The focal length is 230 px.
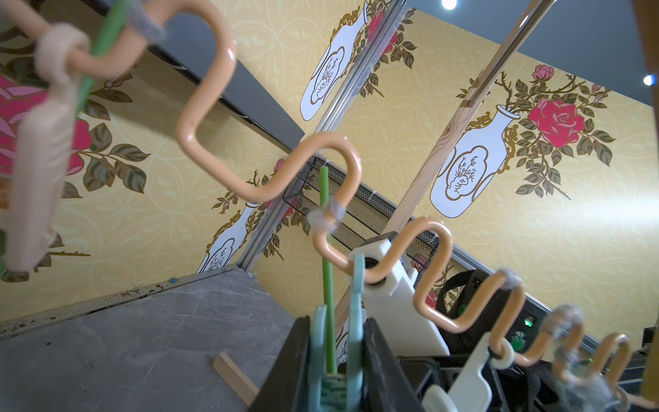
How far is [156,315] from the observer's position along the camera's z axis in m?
0.413

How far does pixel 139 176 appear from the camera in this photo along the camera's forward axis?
0.351 m

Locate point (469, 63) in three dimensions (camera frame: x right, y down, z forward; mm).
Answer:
(405, -375, 674)

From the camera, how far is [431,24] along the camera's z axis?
709 mm

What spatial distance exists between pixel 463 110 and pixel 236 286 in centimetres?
62.8

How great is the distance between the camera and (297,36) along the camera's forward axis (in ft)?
1.546

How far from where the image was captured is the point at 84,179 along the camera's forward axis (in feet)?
0.968

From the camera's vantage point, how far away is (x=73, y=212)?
0.302 meters

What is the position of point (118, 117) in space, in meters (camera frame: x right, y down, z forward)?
(-0.271, -0.097, 0.293)

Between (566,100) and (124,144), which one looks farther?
(566,100)

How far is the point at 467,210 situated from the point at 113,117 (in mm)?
754

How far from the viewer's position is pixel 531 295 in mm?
584

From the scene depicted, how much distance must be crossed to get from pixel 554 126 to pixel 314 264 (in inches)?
29.75

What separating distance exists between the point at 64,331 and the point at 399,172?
28.75 inches

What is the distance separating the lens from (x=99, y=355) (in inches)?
12.43

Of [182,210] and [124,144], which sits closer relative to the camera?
[124,144]

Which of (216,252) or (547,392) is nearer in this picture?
(547,392)
